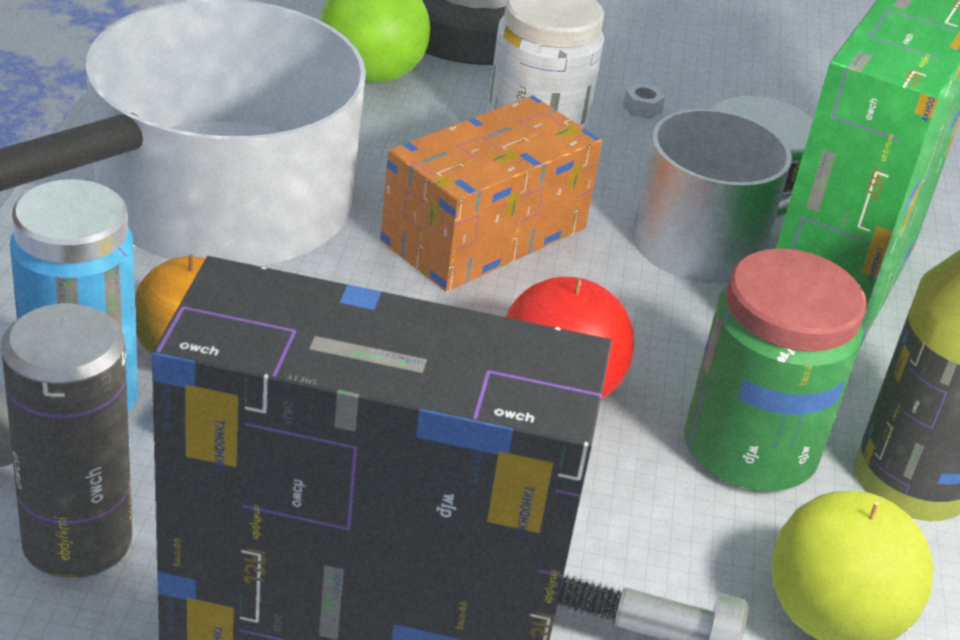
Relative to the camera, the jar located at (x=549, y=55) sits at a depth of 102.6 cm.
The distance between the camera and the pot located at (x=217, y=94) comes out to 106.0 cm.
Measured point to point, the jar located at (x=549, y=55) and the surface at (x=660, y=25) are 27.0 cm apart.
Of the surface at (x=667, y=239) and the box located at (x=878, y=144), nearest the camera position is the box located at (x=878, y=144).
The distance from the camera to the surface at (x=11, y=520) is 77.4 cm.
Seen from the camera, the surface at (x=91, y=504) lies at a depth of 71.8 cm.
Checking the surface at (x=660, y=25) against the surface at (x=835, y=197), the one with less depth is the surface at (x=835, y=197).
